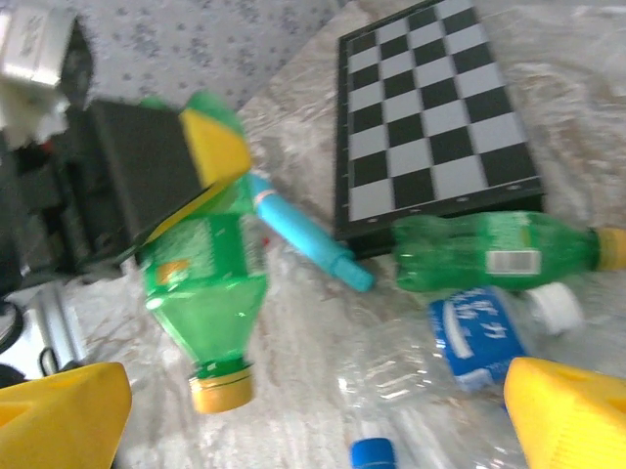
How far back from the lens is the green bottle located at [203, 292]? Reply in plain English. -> Depth: 176 millimetres.
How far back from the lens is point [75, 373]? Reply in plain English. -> Depth: 84 millimetres.
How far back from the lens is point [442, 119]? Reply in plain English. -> Depth: 378 millimetres.
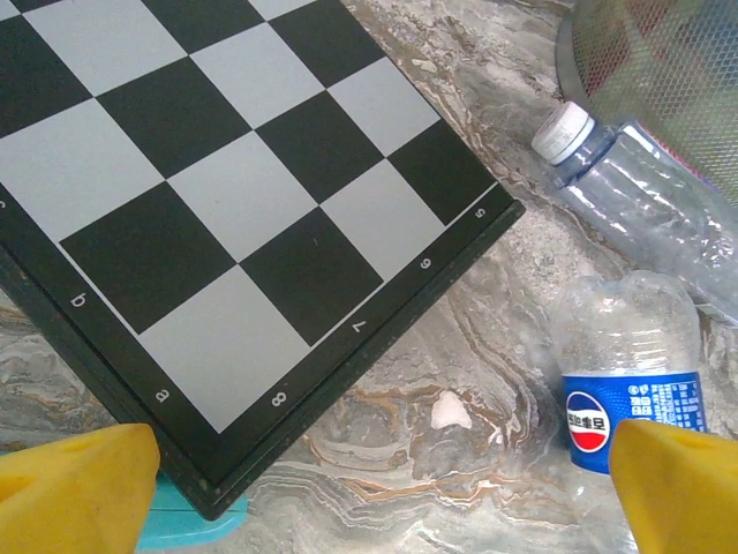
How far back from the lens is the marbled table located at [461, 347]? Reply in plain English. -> Depth: 228 millimetres.
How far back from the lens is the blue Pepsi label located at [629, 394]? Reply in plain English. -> Depth: 190 millimetres.
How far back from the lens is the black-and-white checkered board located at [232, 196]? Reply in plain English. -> Depth: 167 millimetres.
